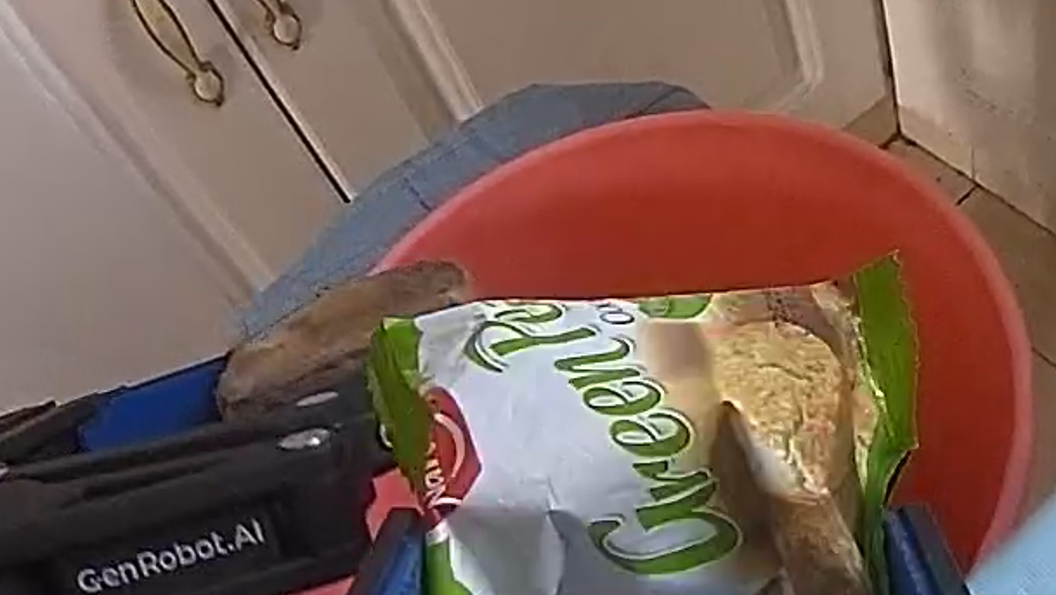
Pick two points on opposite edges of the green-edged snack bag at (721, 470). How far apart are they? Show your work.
Actual size ~ 5.6 cm
Endpoints: (427, 517), (912, 440)
Apparent size = sqrt((912 - 427)**2 + (517 - 440)**2) = 491 px
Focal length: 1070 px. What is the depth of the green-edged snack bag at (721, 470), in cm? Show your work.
Depth = focal length * actual size / apparent size = 1070 * 5.6 / 491 = 12.2 cm
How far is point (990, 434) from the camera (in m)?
0.27
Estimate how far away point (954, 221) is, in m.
0.29
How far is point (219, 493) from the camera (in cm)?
12.9
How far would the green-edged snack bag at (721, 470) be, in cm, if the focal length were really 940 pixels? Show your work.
Depth = focal length * actual size / apparent size = 940 * 5.6 / 491 = 10.7 cm
